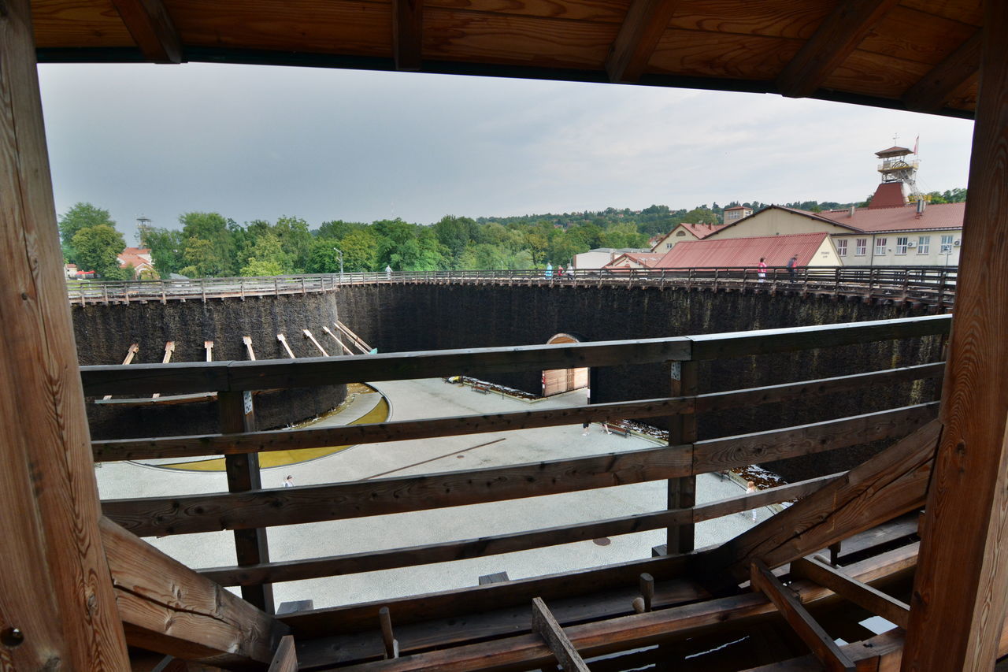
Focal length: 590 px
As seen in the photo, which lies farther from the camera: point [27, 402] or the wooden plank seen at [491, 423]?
the wooden plank seen at [491, 423]

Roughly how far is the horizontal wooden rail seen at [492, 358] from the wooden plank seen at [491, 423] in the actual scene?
0.23 meters

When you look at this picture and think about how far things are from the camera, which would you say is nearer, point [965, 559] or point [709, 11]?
point [965, 559]

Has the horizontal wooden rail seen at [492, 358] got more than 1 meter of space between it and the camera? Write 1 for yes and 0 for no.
1

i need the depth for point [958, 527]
1.70 meters

